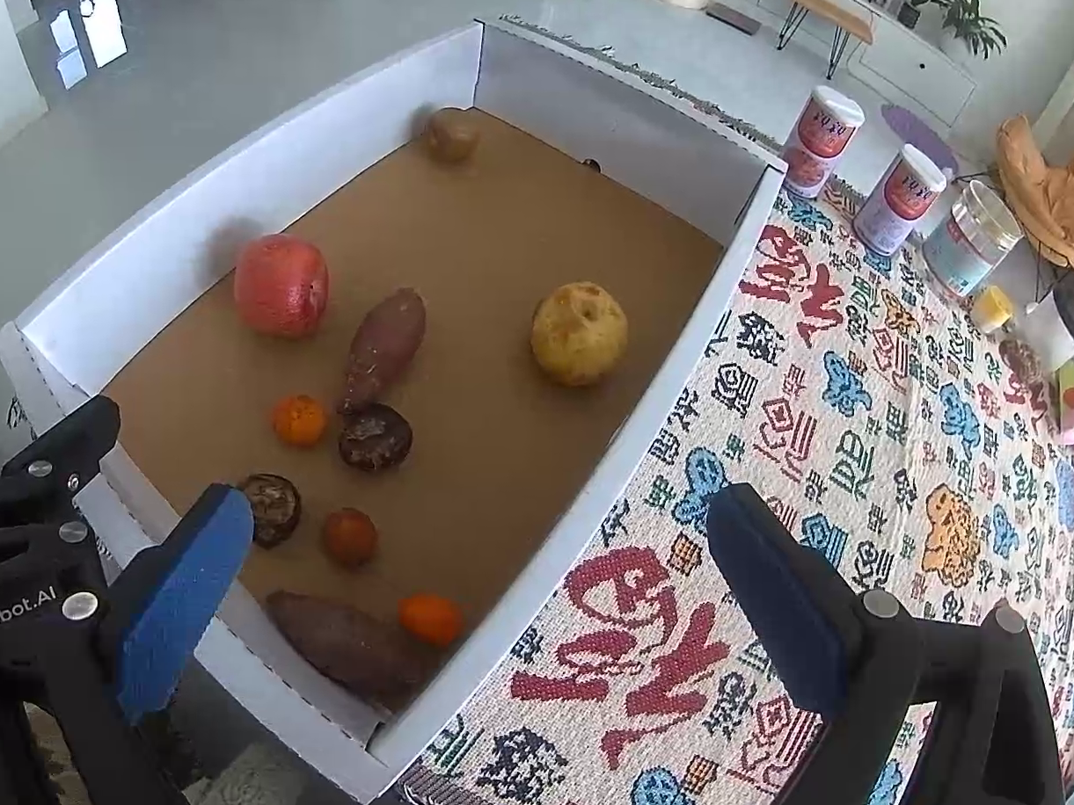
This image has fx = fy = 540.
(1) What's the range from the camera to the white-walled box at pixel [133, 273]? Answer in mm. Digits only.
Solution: 295
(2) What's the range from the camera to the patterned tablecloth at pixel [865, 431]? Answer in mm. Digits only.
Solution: 362
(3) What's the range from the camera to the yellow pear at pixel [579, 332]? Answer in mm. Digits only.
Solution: 322
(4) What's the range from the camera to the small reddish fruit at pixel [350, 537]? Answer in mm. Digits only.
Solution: 271
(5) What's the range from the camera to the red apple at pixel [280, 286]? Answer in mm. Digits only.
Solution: 318
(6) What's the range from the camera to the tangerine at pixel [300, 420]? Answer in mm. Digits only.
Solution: 305
